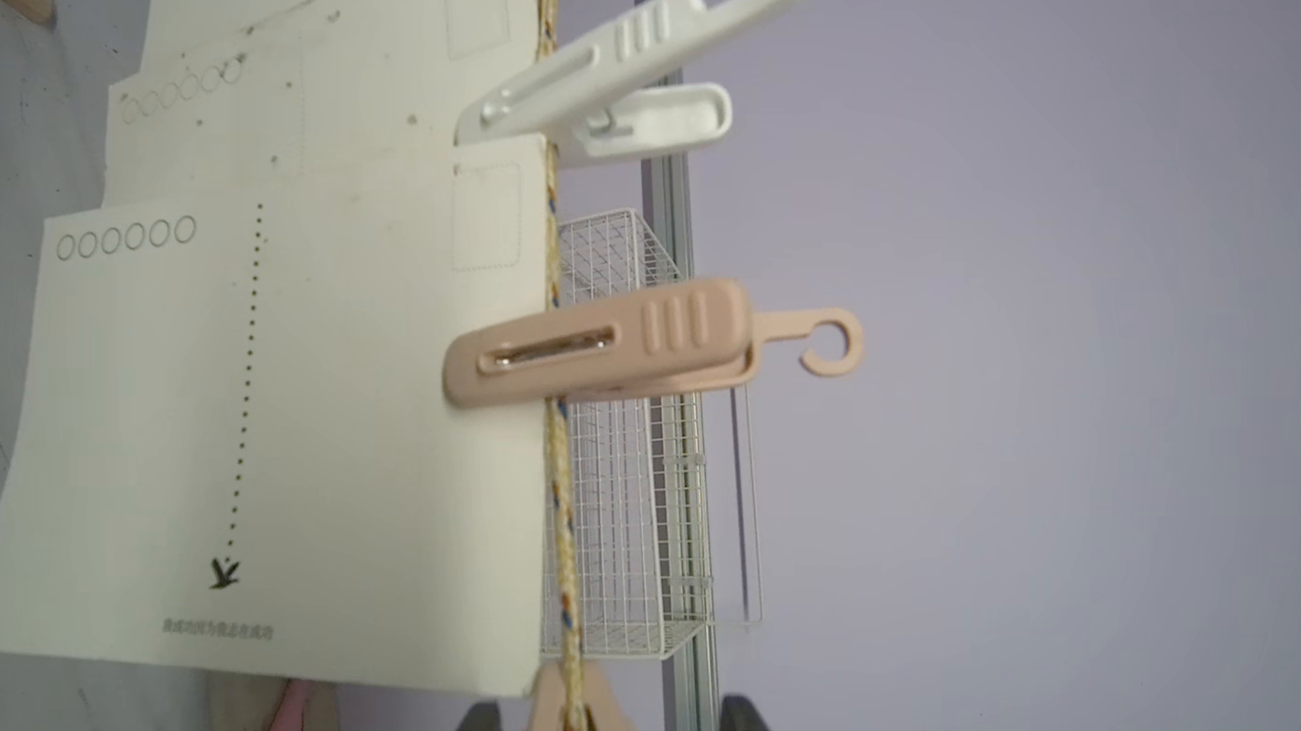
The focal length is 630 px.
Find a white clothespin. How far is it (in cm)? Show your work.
Position in the image: (579, 100)
Edge pixels: (622, 15), (695, 148)
Size in pixels = √((695 - 622)² + (148 - 15)²) = 152 px
Physical size ≈ 3.1 cm
Depth = focal length · physical size / size in pixels = 630 · 3.1 / 152 = 12.8 cm
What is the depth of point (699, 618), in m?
0.50
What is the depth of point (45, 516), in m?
0.16
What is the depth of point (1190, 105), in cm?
47.0
